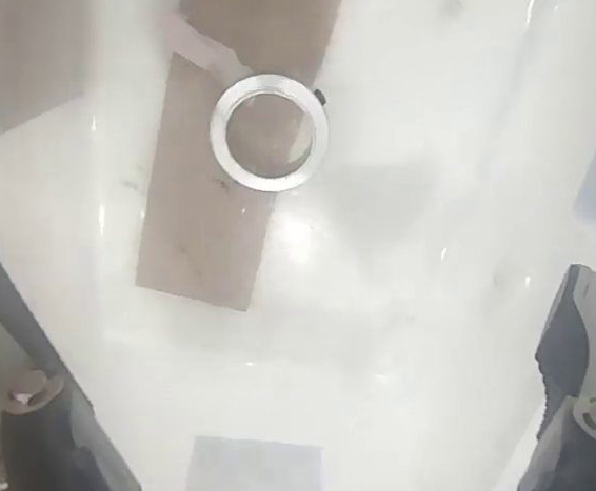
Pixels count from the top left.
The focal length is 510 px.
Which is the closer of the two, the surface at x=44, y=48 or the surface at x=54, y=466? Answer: The surface at x=54, y=466, by the look of it.
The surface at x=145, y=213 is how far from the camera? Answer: That's 24.6 cm.
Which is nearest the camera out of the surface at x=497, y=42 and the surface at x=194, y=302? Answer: Going with the surface at x=497, y=42.
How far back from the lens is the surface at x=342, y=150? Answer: 22.8 cm or so.
